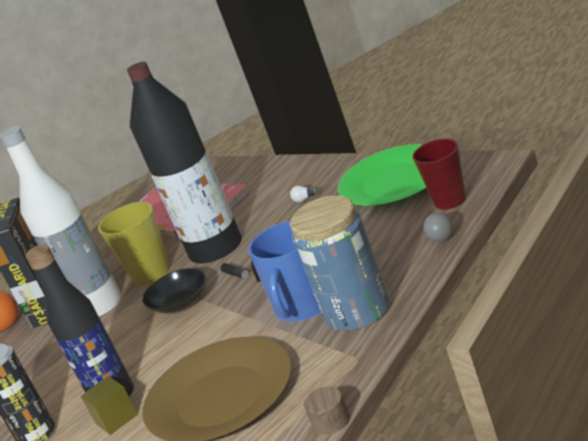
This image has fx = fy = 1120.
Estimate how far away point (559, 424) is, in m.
1.036
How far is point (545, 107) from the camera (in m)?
3.758
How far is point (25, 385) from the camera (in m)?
1.393
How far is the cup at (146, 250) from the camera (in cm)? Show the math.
Physical size ≈ 12.4 cm
Edge pixels: (118, 208), (163, 275)
Size in the image = √((163 - 118)² + (275 - 208)²) = 81 px
Distance from the camera = focal length · physical size / size in the image = 1120 · 12.4 / 81 = 171.5 cm
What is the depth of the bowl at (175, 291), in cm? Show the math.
Physical size ≈ 9.4 cm
Edge pixels: (145, 305), (206, 278)
Size in the image = √((206 - 145)² + (305 - 278)²) = 67 px
Distance from the camera = focal length · physical size / size in the image = 1120 · 9.4 / 67 = 157.1 cm
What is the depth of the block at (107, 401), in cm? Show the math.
Physical size ≈ 6.1 cm
Edge pixels: (95, 385), (123, 424)
Size in the image = √((123 - 95)² + (424 - 385)²) = 48 px
Distance from the camera = focal length · physical size / size in the image = 1120 · 6.1 / 48 = 142.3 cm
